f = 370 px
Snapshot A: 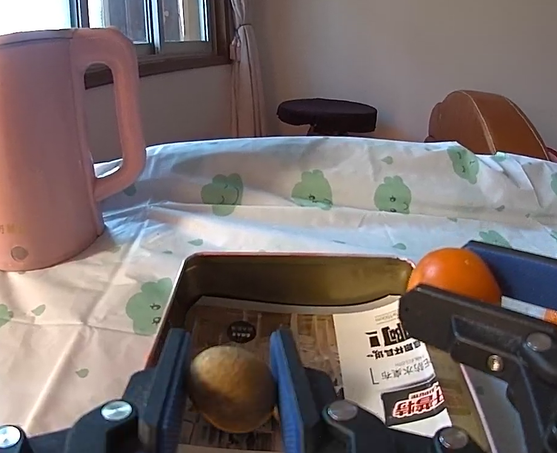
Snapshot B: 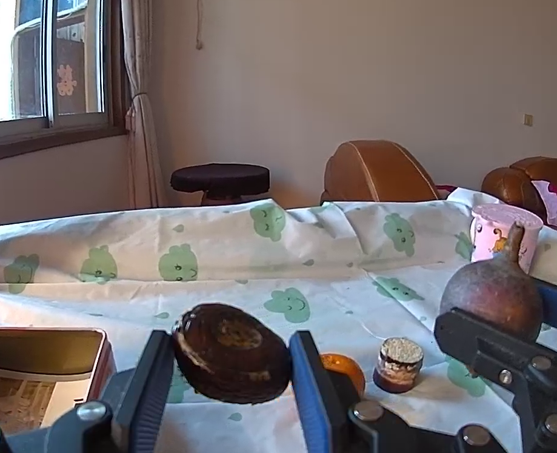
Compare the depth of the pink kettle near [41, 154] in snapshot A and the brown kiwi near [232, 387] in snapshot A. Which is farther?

The pink kettle.

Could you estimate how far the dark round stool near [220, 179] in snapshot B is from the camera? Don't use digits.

Two hundred three centimetres.

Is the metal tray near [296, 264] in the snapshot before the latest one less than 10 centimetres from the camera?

No.

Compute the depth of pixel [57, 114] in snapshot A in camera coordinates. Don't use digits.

Twenty-seven centimetres.

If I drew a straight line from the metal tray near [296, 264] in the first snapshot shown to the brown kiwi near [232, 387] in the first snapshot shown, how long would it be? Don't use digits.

Fifteen centimetres.

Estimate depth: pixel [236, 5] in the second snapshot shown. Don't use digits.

Two hundred twenty-six centimetres.

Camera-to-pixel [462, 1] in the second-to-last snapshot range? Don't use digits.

One hundred ninety centimetres.

